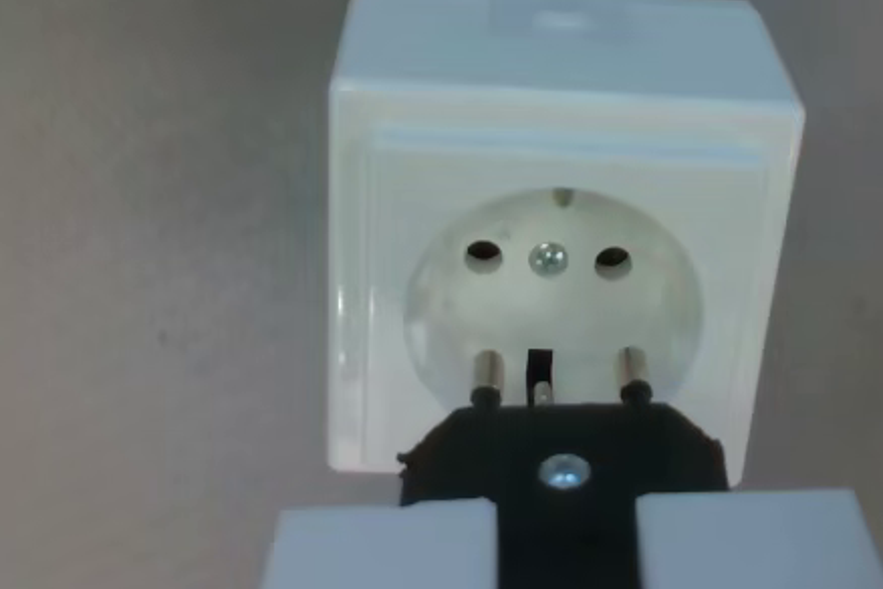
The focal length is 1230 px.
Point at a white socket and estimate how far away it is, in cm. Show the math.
Position in the image: (517, 118)
Edges: (330, 223), (782, 233)
Apparent size = sqrt((782 - 330)**2 + (233 - 223)**2) = 452 px
Real size ~ 5.9 cm
Distance = focal length * real size / apparent size = 1230 * 5.9 / 452 = 16.1 cm
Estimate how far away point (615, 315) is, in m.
0.182
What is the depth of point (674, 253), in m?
0.168
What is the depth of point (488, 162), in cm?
15.4
